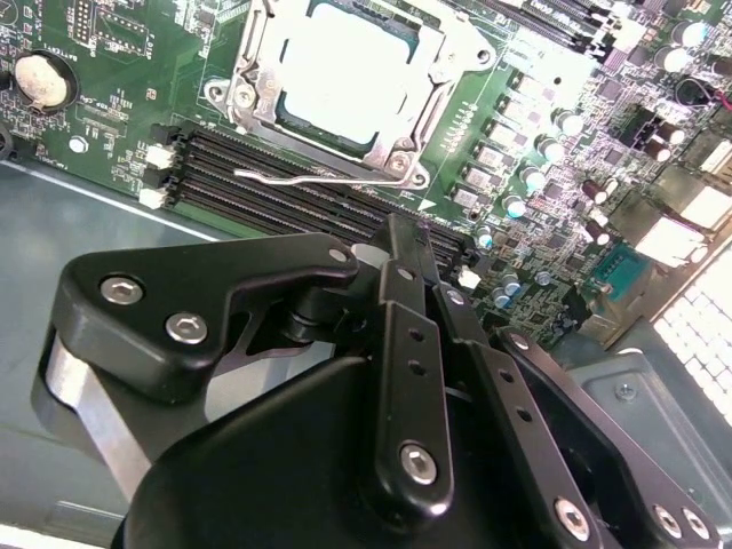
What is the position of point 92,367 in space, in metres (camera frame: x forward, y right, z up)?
(0.069, -0.042, -0.015)

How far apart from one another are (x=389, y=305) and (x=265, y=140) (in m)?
0.127

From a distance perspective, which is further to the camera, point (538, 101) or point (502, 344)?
point (538, 101)

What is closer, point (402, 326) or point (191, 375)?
point (191, 375)

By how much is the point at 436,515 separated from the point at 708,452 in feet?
0.487

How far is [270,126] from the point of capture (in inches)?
7.50

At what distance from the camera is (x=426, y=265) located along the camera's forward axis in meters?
0.134

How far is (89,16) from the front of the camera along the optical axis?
174mm

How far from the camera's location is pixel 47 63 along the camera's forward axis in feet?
0.584

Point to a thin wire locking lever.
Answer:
(283, 181)

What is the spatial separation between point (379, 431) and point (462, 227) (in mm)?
164

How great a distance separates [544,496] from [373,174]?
15.9 cm

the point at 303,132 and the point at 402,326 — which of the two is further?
the point at 303,132

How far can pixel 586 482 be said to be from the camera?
9.2cm

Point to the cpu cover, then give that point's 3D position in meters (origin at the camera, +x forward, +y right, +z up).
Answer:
(254, 80), at (0.179, -0.044, 0.076)

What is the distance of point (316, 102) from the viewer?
18.1cm

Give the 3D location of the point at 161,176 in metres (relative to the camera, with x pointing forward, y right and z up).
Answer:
(0.190, -0.086, 0.040)

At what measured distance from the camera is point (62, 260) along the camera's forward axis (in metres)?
0.170

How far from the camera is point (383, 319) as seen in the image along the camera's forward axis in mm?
95
